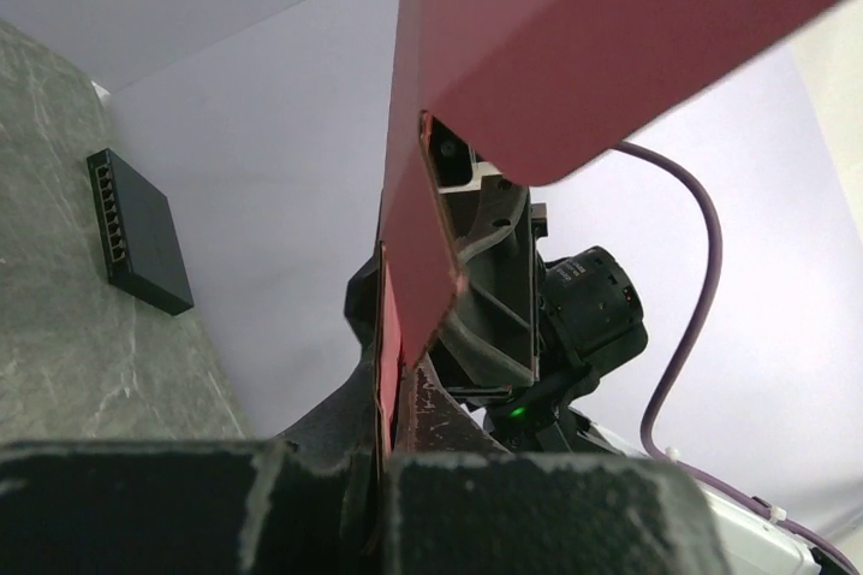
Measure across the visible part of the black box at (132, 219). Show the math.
Real size ≈ 16.8 cm
Opposite edges: (116, 155), (154, 305)
Apparent size = √((154 - 116)² + (305 - 155)²) = 155 px
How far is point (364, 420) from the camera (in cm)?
8.8
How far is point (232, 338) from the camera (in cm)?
68.1
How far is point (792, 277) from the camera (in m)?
0.707
